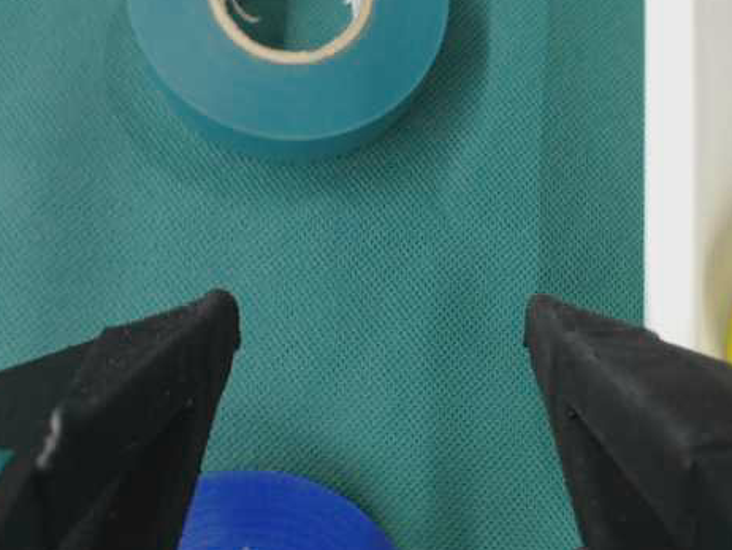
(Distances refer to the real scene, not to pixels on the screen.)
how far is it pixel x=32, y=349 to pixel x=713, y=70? Approx. 6.9 in
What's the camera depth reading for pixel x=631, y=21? Approx. 10.2 in
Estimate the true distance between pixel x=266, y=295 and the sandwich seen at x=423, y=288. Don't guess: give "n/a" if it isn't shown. n/a
